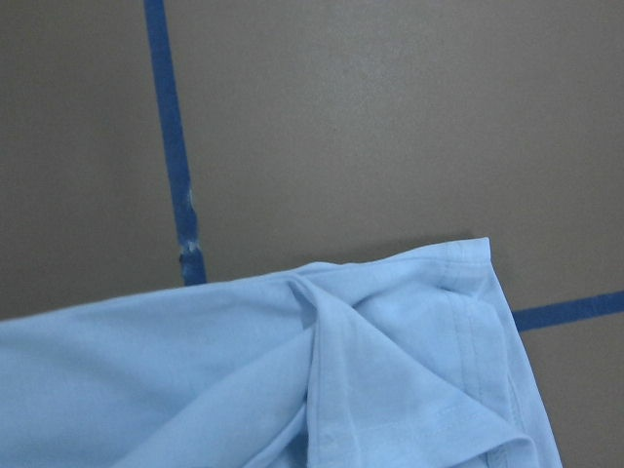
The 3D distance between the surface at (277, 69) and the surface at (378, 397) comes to 17 centimetres.
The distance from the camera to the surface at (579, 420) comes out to 20 centimetres.
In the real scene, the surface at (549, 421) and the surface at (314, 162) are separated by 16 centimetres, point to point.
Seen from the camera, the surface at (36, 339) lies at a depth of 19 centimetres.
